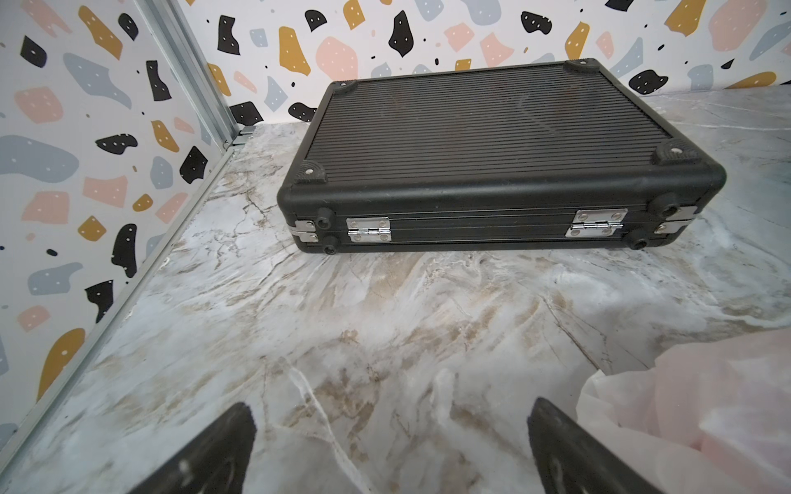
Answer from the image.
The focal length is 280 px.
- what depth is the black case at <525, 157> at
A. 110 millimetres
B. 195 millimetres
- B
